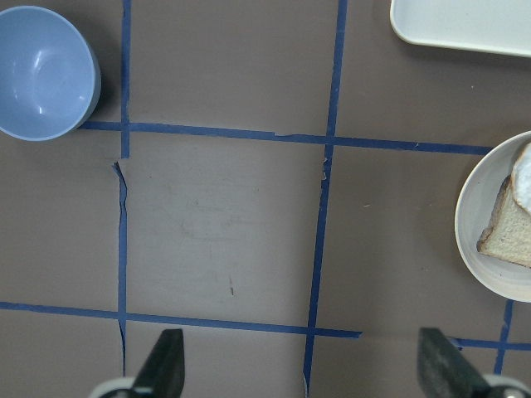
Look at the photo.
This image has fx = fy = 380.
forward gap from the gripper tips along the gripper's axis to the bread located at (506, 240) ... 28 centimeters.
the plate located at (506, 278) lateral offset from the jaws ... Right 27 centimeters.
the bread located at (506, 240) horizontal side vs hand ... Right.
remaining TCP advance to the plate located at (506, 278) ... 29 centimeters.
